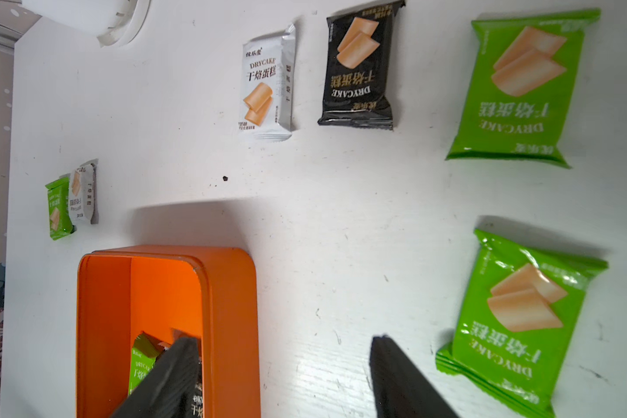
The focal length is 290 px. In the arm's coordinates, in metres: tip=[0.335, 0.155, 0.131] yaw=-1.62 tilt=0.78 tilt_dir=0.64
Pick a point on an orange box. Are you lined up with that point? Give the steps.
Orange box: pixel (153, 289)
Where the gripper would land if lowered vertically: (377, 284)
Offset right in the image ≈ -0.240 m
Offset up in the image ≈ -0.033 m
Image right, in the arm's axes = (cos(yaw), sin(yaw)) = (cos(-1.62), sin(-1.62)) = (-0.049, -0.999)
Image up, in the arm's axes = (-sin(yaw), cos(yaw)) = (0.999, -0.049)
Move = offset right × image right + offset up × image up = -0.240 × (-0.049, -0.999) + (-0.033) × (0.999, -0.049) = (-0.021, 0.241) m
Goal = tip + move = (0.335, 0.155) + (-0.021, 0.241) = (0.314, 0.396) m
Length of the move = √((-0.021)² + 0.241²) = 0.242 m
Lined up (within 0.02 m)? 0.242 ≥ 0.02, so no
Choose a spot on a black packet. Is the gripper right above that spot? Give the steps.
Black packet: pixel (356, 106)
Where the gripper would land if lowered vertically: (377, 284)
Offset right in the image ≈ -0.005 m
Offset up in the image ≈ 0.110 m
Image right, in the arm's axes = (cos(yaw), sin(yaw)) = (cos(-1.62), sin(-1.62)) = (-0.049, -0.999)
Image up, in the arm's axes = (-sin(yaw), cos(yaw)) = (0.999, -0.049)
Move = offset right × image right + offset up × image up = -0.005 × (-0.049, -0.999) + 0.110 × (0.999, -0.049) = (0.110, 0.000) m
Goal = tip + move = (0.335, 0.155) + (0.110, 0.000) = (0.445, 0.155) m
Length of the move = √(0.110² + 0.000²) = 0.110 m
Lined up (within 0.02 m)? 0.110 ≥ 0.02, so no
